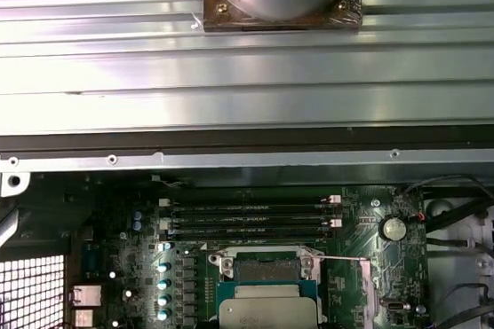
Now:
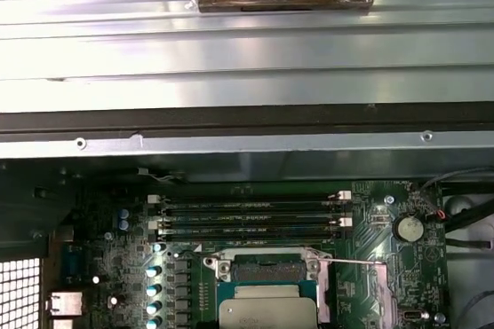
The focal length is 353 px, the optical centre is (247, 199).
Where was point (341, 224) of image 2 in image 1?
[332, 225]
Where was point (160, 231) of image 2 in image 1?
[170, 231]
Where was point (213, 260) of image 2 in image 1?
[217, 257]
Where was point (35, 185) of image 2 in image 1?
[64, 191]
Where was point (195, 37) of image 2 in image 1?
[201, 55]
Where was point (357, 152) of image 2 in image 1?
[339, 166]
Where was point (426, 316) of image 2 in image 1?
[408, 307]
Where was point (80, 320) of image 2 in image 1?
[98, 311]
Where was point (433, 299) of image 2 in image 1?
[414, 292]
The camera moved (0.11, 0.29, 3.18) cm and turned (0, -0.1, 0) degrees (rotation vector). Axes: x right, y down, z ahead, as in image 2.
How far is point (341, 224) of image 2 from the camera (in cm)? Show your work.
Match in image 1: (332, 225)
Lens distortion: small
With the camera's turn undone = (332, 225) rotated by (0, 0.1, 0) degrees = (333, 225)
Shift in x = 333 - 341 = -8 px, too small to triangulate
Depth by eye: about 26.8 cm
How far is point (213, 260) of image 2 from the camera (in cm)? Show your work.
Match in image 1: (217, 257)
Lens distortion: small
With the camera's turn undone = (217, 257) rotated by (0, 0.1, 0) degrees = (218, 257)
Shift in x = 218 - 213 = 5 px, too small to triangulate
Depth by eye: about 28.2 cm
